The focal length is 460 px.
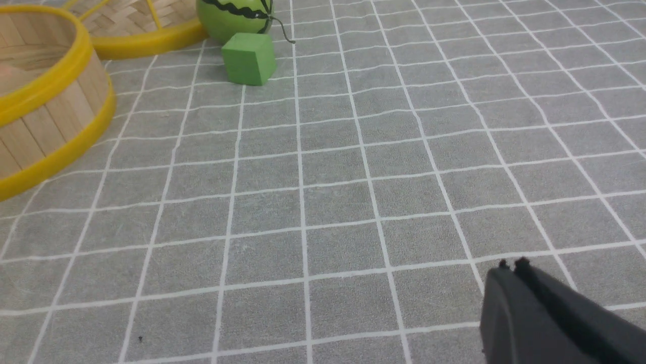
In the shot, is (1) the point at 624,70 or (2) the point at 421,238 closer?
(2) the point at 421,238

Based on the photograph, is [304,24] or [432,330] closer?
[432,330]

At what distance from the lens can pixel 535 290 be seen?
9.6 centimetres

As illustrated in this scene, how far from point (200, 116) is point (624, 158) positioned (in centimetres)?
33.6

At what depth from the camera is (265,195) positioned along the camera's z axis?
325mm

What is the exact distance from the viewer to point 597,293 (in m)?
0.252

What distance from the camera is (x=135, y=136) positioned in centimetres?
38.5

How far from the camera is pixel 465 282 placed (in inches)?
10.33

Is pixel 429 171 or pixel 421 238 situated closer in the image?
pixel 421 238

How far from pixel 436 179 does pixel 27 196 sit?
0.299 meters

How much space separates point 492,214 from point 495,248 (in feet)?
0.095

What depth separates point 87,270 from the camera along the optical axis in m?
0.285

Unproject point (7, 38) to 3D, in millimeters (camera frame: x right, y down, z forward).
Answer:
(-322, -150, 452)

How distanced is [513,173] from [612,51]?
0.219 meters

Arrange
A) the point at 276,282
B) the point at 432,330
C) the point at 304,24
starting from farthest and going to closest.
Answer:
the point at 304,24 → the point at 276,282 → the point at 432,330

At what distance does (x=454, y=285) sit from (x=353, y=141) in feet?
0.491

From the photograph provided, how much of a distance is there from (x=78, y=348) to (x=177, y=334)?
0.053m

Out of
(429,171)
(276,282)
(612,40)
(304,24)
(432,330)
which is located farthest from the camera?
(304,24)

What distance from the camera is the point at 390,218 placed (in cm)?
30.2

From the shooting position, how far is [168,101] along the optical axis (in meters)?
0.422

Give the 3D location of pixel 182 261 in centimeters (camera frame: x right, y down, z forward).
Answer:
(-9.4, 4.4, 28.6)

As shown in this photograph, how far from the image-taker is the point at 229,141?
1.230ft

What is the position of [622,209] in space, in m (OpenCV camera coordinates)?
(0.185, 0.012, 0.295)
